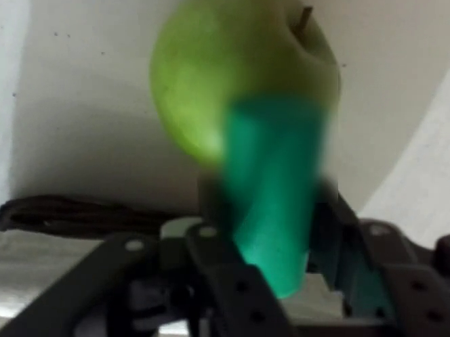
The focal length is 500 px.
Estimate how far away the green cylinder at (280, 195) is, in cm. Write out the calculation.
True span ~ 2.7 cm
Opposite edges: (225, 189), (314, 200)
Span in the image = sqrt((314 - 225)**2 + (200 - 189)**2) = 90 px
Distance from the camera = focal length * true span / span in the image = 500 * 2.7 / 90 = 15.0 cm
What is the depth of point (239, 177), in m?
0.147
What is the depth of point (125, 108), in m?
0.234
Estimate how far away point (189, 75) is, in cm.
17.5
